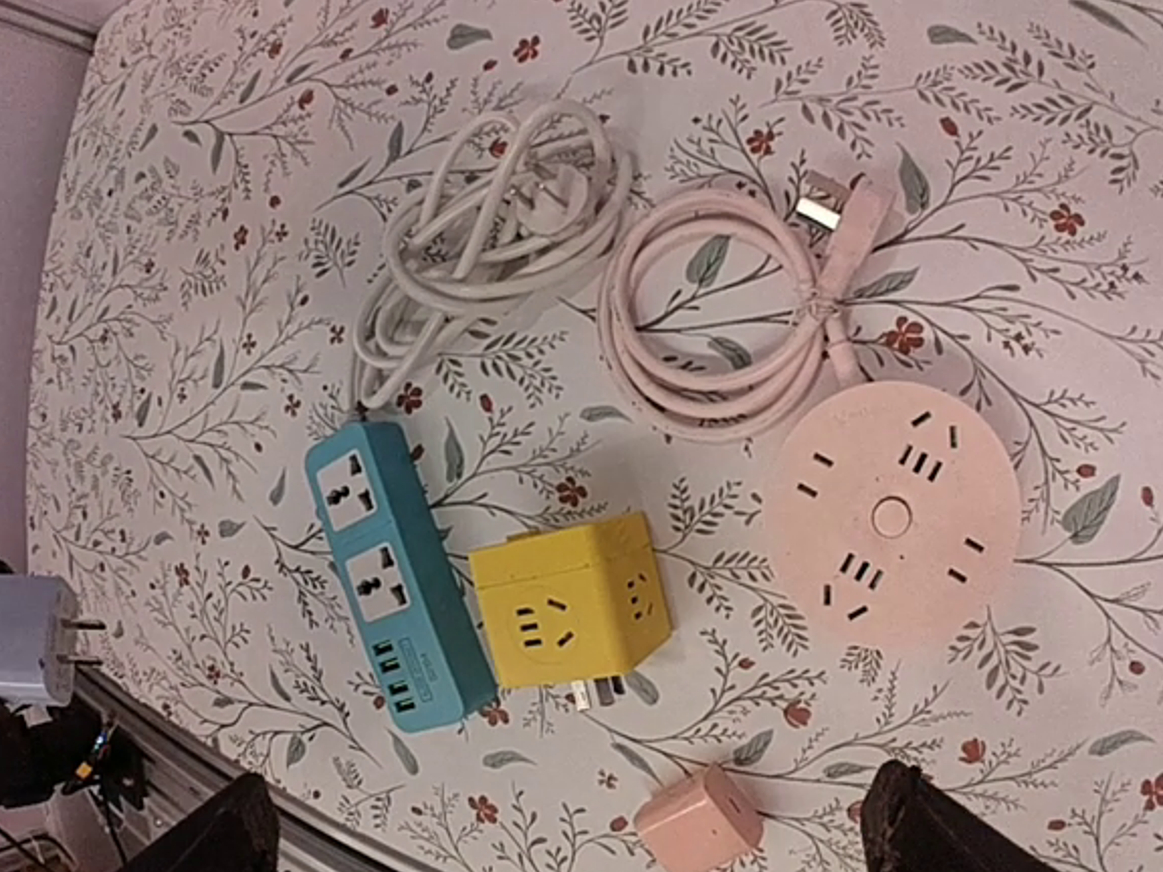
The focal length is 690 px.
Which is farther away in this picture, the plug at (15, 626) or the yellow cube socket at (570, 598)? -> The yellow cube socket.
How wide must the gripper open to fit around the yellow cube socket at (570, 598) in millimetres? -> Approx. 74mm.
